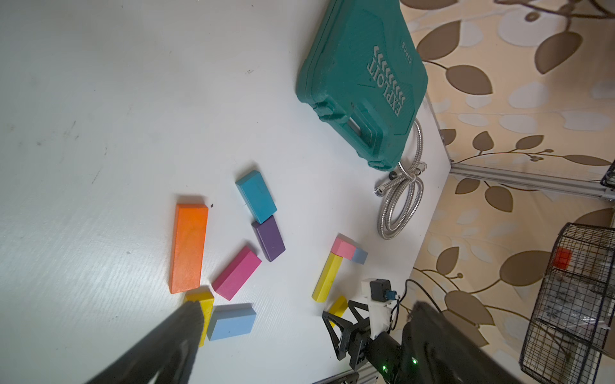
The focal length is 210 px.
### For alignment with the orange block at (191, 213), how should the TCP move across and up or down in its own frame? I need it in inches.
The alignment correction needed for the orange block at (191, 213) in the gripper frame is 4.7 in to the left and 1.2 in down.

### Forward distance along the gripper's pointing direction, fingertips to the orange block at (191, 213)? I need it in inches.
Moving straight along its axis, the tool tip reaches the level of the orange block at (191, 213) after 4.9 in.

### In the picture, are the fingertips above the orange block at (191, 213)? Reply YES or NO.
NO.

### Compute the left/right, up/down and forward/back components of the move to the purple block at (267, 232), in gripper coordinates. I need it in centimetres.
Measured from the fingertips in gripper coordinates, the purple block at (267, 232) lies 5.4 cm to the left, 9.2 cm down and 17.7 cm forward.

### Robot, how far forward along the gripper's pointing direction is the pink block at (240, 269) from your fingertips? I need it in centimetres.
The forward offset of the pink block at (240, 269) from the gripper's fingertips along the tool axis is 14.1 cm.

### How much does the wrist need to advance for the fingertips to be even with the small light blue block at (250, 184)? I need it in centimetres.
Only counting the approach direction, the small light blue block at (250, 184) is forward of the fingertip plane by 17.3 cm.

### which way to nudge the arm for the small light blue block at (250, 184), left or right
Relative to the end effector, the small light blue block at (250, 184) falls on the left.

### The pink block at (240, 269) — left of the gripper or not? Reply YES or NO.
YES

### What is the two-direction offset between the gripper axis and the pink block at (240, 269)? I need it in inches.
To center the pink block at (240, 269) on the tool axis, the gripper moves 3.4 in to the left and 4.8 in down.

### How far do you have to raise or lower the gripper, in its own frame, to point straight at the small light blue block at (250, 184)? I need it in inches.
The gripper's vertical error to the small light blue block at (250, 184), expressed in its own frame, is 0.9 in down.

